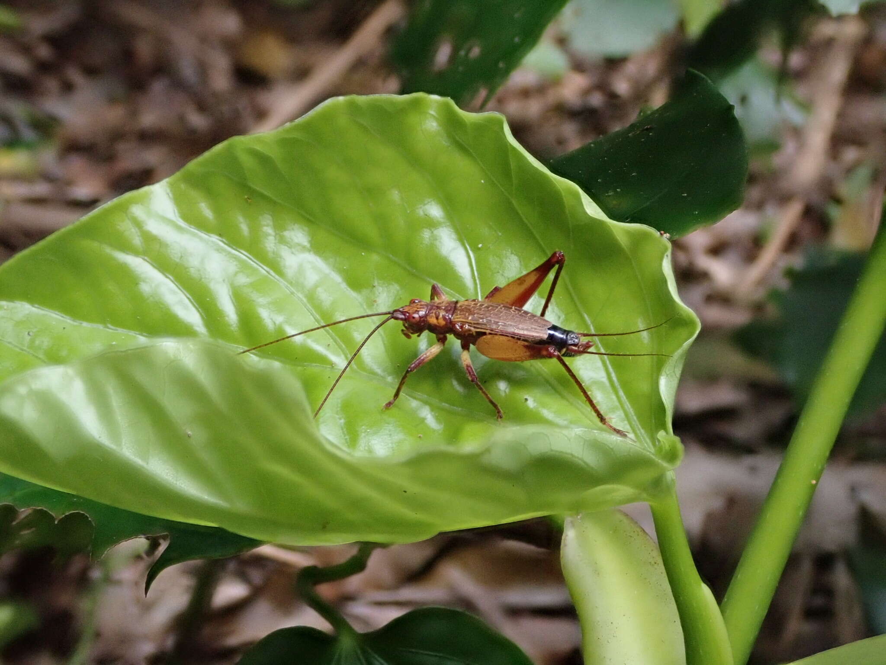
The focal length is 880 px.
what depth is the spot at 68,531 at
In cm, please.
12.1cm
How far from the camera would you say the large green leaf @ 667,163 is? In cm, please.
11.1cm
Find the distance between the green plant stem @ 332,576 and the camera. In cm, please.
11.9cm
What's the depth of the cricket @ 488,333 in this frame? In cm, please.
11.8cm
